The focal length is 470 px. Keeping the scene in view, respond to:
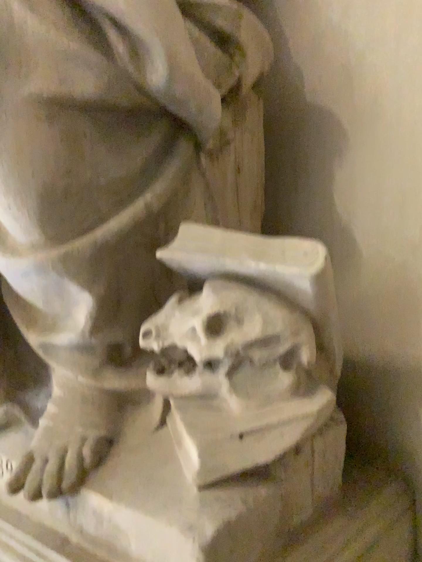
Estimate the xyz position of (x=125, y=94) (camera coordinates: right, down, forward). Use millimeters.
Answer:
(-201, -431, 1090)

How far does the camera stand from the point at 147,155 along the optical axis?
4.00ft

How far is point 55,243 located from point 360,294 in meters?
1.00

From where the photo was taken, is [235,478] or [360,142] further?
[360,142]

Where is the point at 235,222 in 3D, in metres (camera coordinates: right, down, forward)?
(0.08, -0.19, 1.52)

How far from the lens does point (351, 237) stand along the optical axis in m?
1.60

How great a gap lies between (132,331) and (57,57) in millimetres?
673

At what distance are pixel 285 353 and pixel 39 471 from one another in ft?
2.02

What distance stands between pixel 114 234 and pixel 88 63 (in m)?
0.38

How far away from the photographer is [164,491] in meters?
0.96

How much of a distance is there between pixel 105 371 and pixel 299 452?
0.52 meters

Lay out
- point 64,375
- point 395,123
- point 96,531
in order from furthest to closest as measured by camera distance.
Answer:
point 395,123 > point 64,375 > point 96,531

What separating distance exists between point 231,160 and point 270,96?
60cm

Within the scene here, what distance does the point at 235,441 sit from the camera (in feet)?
3.12

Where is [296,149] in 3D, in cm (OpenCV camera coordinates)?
(33, -51, 182)

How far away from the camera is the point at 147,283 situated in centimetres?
131

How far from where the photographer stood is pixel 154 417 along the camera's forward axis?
1183mm

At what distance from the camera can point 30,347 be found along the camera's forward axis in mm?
1359

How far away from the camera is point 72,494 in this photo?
1045mm

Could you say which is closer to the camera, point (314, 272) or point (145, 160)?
point (314, 272)

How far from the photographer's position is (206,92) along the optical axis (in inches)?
47.7

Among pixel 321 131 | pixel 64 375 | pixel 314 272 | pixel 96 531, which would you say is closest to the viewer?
pixel 314 272

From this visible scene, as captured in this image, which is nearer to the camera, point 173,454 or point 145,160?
point 173,454
